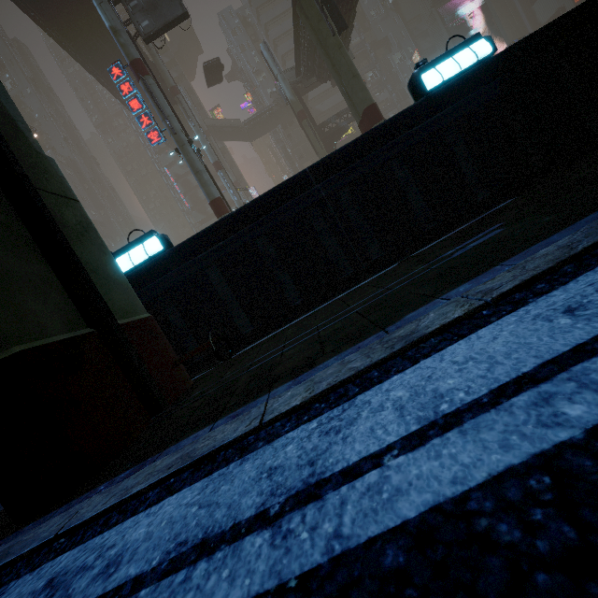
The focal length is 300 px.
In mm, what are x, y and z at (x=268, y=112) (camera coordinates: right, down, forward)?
(-4996, -30665, 49188)

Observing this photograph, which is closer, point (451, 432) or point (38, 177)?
point (451, 432)

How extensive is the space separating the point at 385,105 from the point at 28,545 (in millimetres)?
69334

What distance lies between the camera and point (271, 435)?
1412mm

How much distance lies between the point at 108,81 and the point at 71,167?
3689 cm

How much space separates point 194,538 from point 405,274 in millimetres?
3017

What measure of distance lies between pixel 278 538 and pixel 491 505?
0.51m

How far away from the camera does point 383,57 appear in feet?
181

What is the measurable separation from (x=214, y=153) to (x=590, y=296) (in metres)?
37.1

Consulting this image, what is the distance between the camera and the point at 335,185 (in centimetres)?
457

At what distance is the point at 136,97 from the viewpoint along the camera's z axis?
17875mm

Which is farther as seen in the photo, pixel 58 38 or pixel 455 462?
pixel 58 38

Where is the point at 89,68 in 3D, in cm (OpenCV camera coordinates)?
(-2154, -2365, 3070)

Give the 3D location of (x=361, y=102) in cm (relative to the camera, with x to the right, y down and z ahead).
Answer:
(357, -1130, 1717)

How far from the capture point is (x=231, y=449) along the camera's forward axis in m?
1.49

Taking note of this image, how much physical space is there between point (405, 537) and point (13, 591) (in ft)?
5.96

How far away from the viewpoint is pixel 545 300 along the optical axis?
4.05 feet

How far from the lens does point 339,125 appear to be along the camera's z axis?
33.1m

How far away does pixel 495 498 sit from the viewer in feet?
1.88

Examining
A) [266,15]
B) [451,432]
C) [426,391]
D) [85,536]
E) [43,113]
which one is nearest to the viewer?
[451,432]

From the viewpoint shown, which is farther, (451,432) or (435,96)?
(435,96)

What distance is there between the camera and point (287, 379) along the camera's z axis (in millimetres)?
2012

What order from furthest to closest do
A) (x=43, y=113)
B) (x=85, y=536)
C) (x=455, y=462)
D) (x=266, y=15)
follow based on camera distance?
(x=43, y=113) → (x=266, y=15) → (x=85, y=536) → (x=455, y=462)
